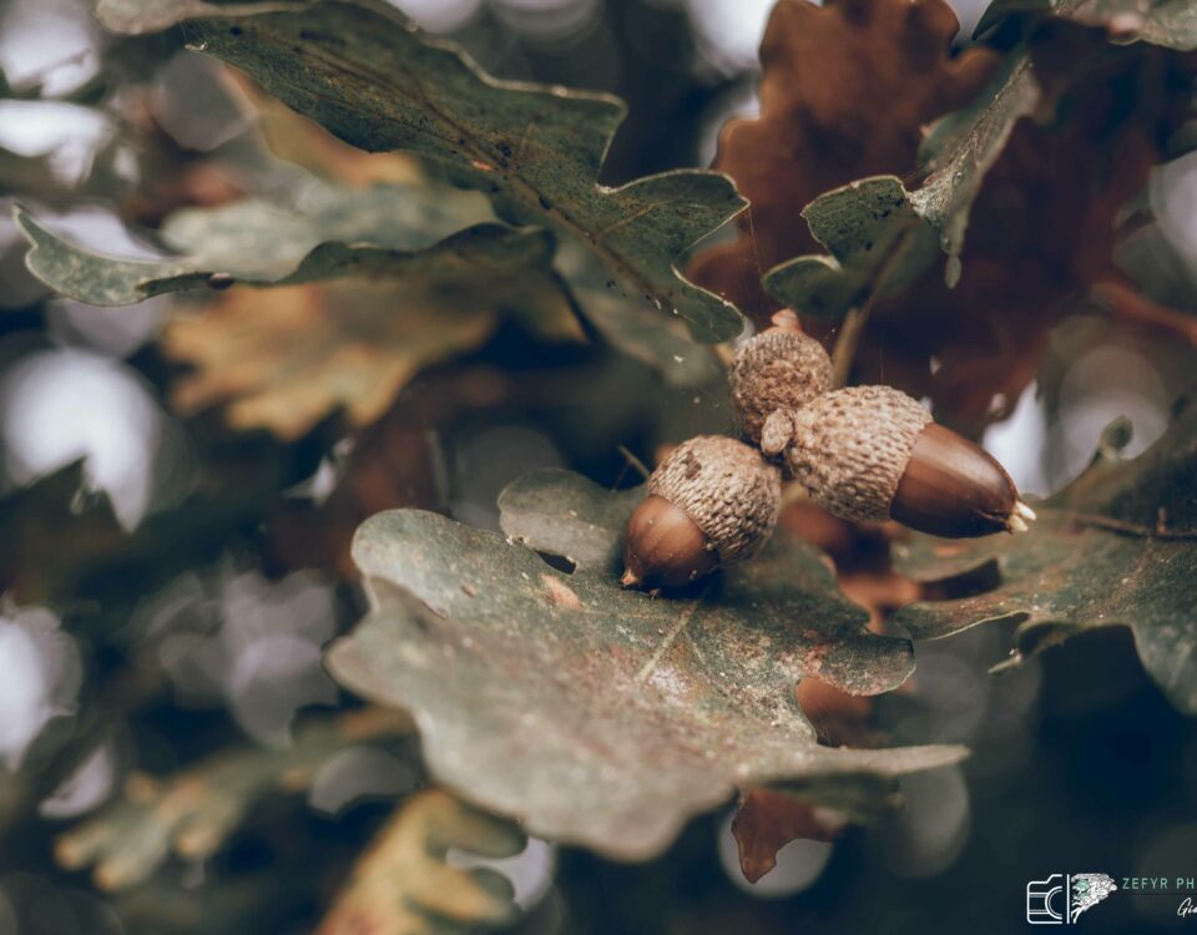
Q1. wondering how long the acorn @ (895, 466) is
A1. Roughly 31 millimeters.

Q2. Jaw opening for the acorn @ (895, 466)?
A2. Around 14 millimeters across.

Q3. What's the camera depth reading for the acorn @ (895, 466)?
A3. Roughly 164 millimeters from the viewpoint.

